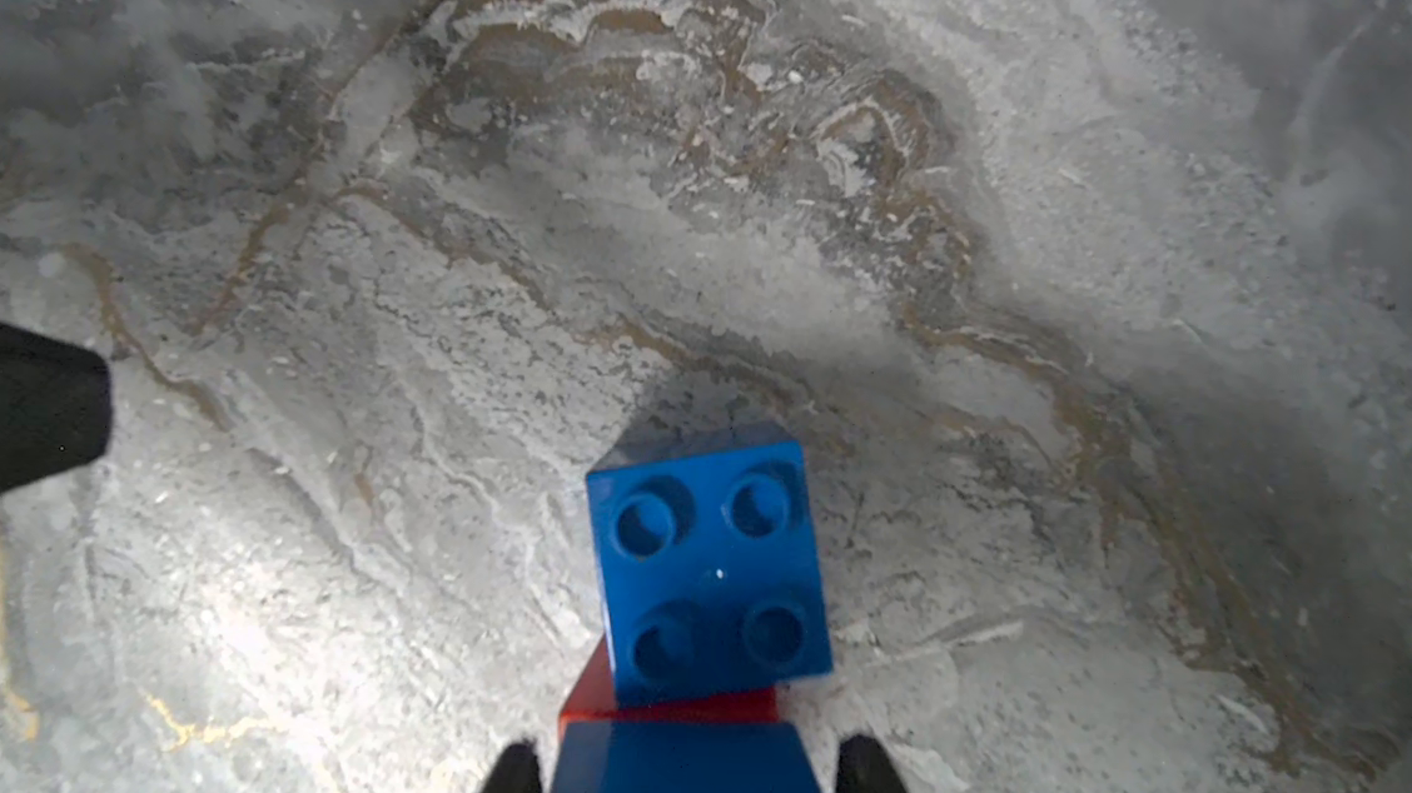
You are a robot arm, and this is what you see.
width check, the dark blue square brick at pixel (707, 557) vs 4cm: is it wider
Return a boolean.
false
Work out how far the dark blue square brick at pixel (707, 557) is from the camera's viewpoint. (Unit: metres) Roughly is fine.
Estimated at 0.11m.
